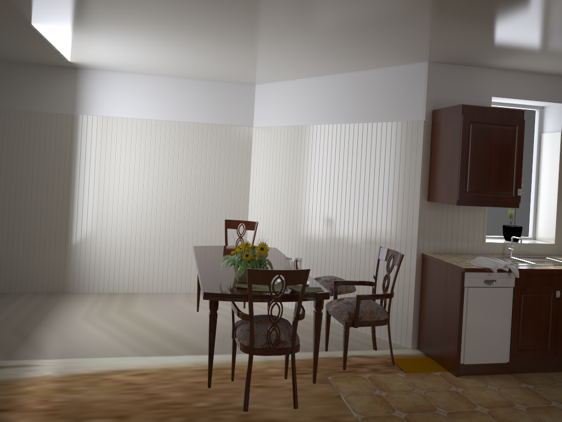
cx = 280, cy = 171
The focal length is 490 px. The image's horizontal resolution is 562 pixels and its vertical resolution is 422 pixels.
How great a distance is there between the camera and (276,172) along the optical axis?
5387 millimetres

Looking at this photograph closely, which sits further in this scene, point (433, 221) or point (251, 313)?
point (433, 221)

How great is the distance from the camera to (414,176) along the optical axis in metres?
4.17

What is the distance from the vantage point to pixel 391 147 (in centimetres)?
435

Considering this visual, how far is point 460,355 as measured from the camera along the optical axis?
3.59 metres

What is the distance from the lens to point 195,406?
294cm

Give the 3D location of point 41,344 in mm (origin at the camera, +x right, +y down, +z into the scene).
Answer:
(-1870, 1346, 3788)

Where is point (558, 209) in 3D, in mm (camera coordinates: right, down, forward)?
(2538, 337, 4430)

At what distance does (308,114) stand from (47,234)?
3.09 metres

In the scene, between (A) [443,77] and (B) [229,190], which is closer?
(A) [443,77]

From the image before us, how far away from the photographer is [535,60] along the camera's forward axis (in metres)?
3.90

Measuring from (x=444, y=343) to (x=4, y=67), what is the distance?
504 centimetres

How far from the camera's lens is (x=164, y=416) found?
2.81 m

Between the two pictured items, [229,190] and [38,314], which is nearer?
[38,314]

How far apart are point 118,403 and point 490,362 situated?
2645mm

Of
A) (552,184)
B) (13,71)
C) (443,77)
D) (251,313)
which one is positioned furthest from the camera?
(13,71)

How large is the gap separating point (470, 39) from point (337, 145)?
5.64 feet

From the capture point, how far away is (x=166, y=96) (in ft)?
18.0

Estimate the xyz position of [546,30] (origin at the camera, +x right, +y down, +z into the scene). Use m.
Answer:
(1.71, -0.91, 3.13)

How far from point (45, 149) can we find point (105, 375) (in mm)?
2854

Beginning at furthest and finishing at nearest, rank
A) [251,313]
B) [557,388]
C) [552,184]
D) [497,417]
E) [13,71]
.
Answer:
[13,71] > [552,184] > [557,388] > [497,417] > [251,313]

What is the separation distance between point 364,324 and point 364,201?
1581 mm

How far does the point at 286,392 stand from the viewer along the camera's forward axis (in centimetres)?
320
